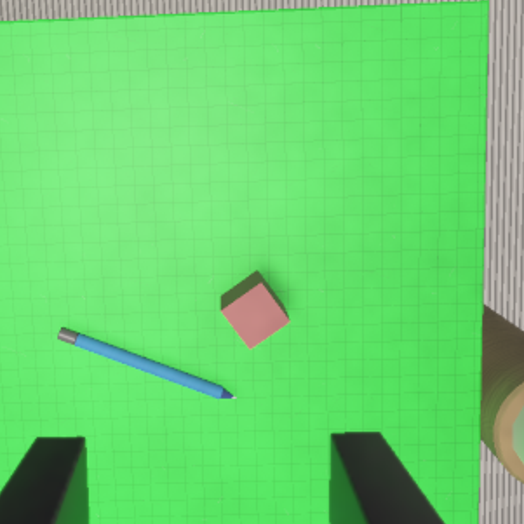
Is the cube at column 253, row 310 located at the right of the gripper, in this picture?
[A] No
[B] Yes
B
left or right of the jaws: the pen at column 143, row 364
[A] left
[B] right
A
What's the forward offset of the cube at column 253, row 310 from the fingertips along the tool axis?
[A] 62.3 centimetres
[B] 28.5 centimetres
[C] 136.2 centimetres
B
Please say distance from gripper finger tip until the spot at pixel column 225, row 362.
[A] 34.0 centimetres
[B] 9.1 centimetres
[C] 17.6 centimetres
A
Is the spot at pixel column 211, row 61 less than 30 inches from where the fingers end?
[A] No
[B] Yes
B
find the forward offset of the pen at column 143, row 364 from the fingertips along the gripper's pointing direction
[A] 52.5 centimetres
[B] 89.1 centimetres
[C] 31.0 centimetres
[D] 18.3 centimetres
C
